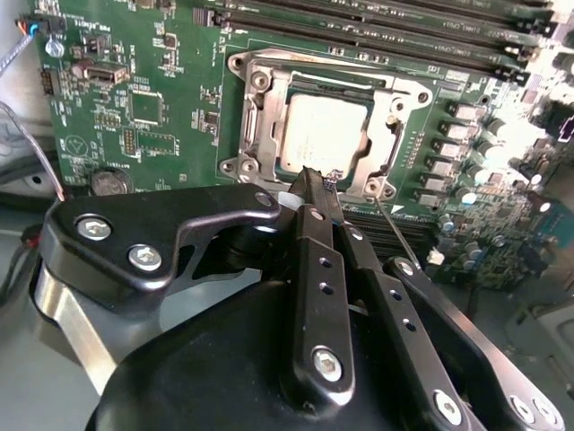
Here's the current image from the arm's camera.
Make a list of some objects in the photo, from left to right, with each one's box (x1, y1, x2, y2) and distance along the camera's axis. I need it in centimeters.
1. green motherboard: [23, 0, 574, 288]; 17.8 cm
2. black ram slot: [216, 12, 527, 84]; 15.9 cm
3. metal cpu socket bracket: [220, 48, 432, 202]; 17.0 cm
4. silver capacitor: [438, 214, 456, 233]; 21.2 cm
5. silver capacitor: [455, 187, 477, 205]; 20.1 cm
6. silver capacitor: [461, 254, 476, 271]; 22.9 cm
7. silver capacitor: [465, 242, 483, 260]; 22.4 cm
8. silver capacitor: [465, 164, 491, 185]; 19.4 cm
9. silver capacitor: [477, 141, 507, 160]; 18.7 cm
10. silver capacitor: [487, 119, 507, 137]; 18.2 cm

